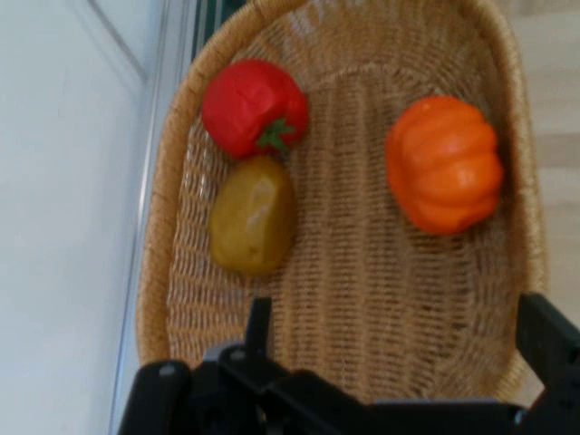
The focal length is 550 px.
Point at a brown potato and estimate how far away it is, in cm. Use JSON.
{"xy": [253, 214], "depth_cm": 38.5}
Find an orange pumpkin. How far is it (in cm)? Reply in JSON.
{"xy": [444, 164], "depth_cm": 30.8}
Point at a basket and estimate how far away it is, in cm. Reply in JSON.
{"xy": [160, 262], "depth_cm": 40.1}
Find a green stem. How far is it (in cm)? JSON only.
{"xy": [273, 134], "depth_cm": 42.0}
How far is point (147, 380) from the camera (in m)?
0.118
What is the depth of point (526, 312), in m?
0.162
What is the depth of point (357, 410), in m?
0.102
